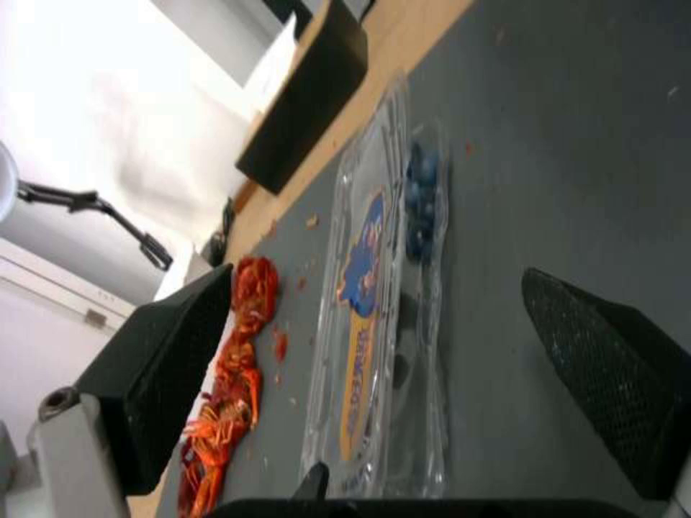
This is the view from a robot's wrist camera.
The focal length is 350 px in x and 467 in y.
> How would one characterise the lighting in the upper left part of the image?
Very bright and overexposed.
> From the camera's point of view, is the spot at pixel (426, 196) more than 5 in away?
Yes
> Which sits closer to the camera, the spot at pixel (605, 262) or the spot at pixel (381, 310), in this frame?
The spot at pixel (605, 262)
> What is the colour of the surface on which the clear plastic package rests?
The surface is dark grey.
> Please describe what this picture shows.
The picture shows a tilted view between two black gripper fingers of a clear plastic package with a blue and orange label and some round dark blue items inside, resting on a dark grey surface beside a row of reddish-orange crustaceans, with a black lamp arm and a dark box-like object in the background.
